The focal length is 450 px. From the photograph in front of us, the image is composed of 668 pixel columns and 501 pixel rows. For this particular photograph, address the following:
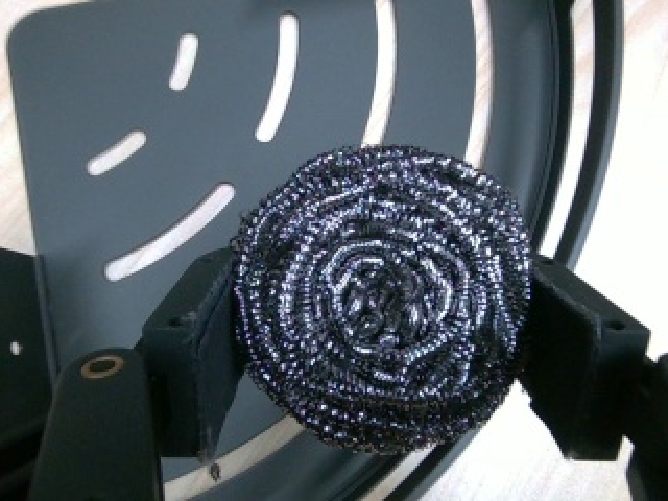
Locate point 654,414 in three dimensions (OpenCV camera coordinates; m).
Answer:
(0.046, 0.024, 0.065)

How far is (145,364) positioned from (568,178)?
0.167 m

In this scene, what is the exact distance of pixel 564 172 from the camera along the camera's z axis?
175 mm

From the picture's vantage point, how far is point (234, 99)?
181 millimetres

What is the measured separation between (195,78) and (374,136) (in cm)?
7.6

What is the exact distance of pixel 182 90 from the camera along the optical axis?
0.593ft

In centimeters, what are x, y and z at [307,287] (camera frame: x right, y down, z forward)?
(-0.5, 0.7, 8.1)

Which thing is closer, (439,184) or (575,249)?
(439,184)

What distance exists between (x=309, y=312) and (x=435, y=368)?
24 millimetres

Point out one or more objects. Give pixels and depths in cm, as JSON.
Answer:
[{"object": "steel-wool scourer", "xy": [380, 297], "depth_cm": 8.0}, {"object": "dark slotted corner rack", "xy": [99, 115], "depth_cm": 17.7}]

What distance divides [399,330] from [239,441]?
106 mm

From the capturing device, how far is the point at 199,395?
7.0 cm

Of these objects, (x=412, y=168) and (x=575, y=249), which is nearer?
(x=412, y=168)

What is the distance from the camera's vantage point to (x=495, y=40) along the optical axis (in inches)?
7.45

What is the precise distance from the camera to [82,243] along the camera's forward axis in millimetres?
168

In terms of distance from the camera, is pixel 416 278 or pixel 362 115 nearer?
pixel 416 278

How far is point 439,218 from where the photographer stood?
0.081 m

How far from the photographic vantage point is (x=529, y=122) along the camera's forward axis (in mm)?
184
